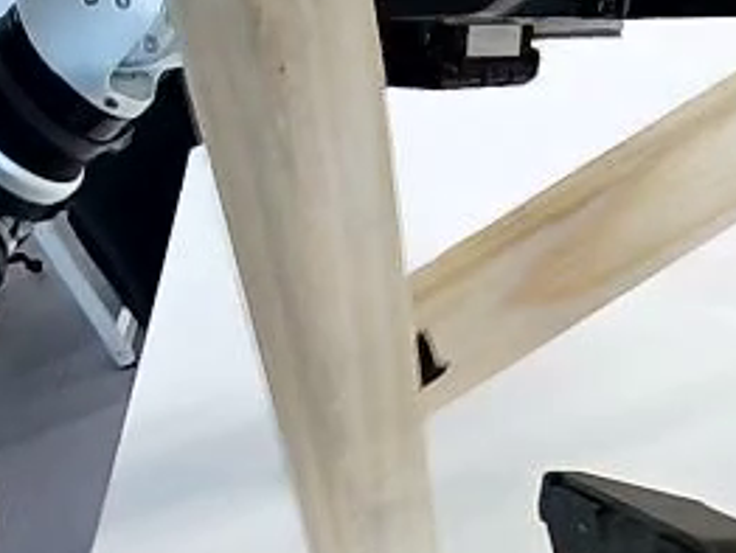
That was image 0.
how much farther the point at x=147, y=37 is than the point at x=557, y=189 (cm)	13.9
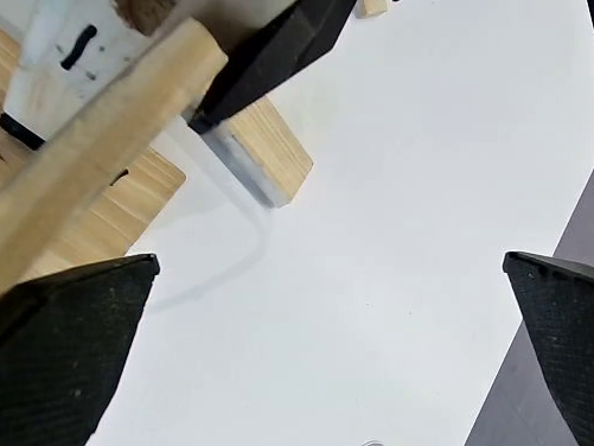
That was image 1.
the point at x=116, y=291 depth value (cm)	8.2
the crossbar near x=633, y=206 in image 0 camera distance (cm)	20.8
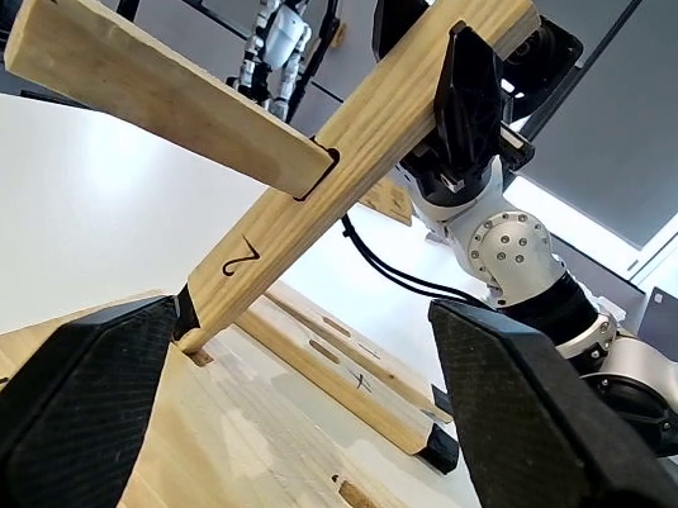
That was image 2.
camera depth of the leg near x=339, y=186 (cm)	19.8
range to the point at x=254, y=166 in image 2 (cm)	17.3
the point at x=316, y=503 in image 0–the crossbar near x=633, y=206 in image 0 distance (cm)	9.9
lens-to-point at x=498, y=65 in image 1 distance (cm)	40.0
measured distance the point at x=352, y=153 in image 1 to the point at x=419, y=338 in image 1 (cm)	19.5
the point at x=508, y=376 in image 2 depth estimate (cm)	6.6
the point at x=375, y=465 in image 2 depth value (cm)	27.7
